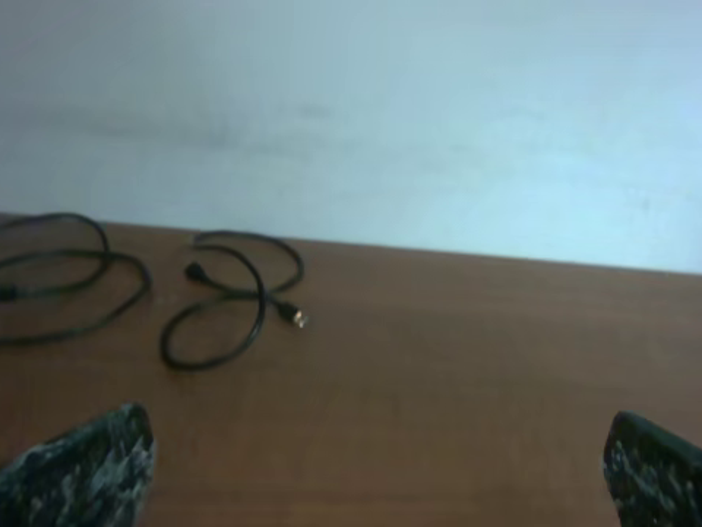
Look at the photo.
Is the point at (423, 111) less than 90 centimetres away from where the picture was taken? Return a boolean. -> True
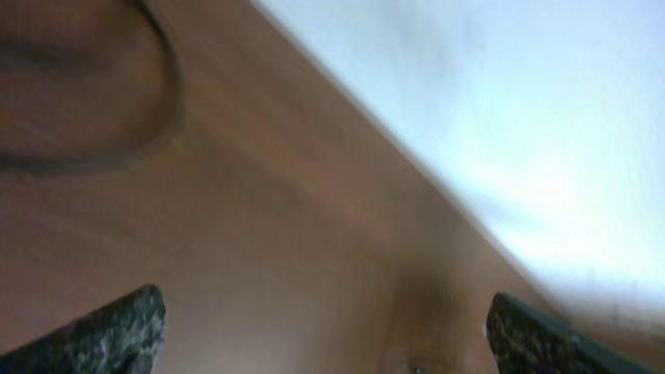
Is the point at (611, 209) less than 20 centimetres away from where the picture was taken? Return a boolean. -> False
